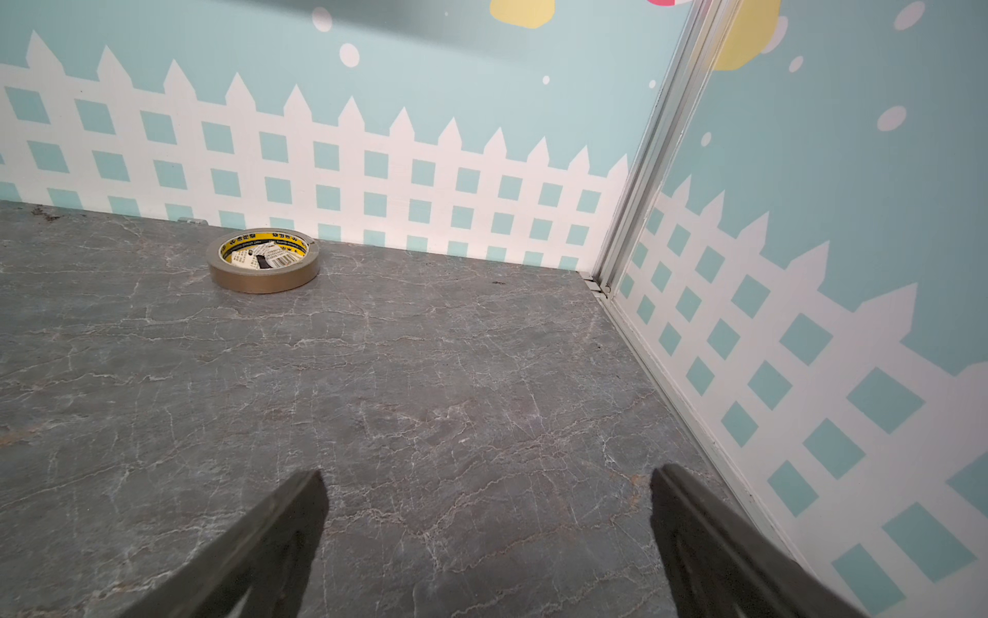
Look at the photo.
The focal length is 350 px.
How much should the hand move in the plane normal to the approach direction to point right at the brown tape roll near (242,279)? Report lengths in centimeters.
Left: 23.8 centimeters and down: 4.5 centimeters.
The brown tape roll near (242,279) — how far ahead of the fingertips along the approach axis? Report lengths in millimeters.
241 millimeters.
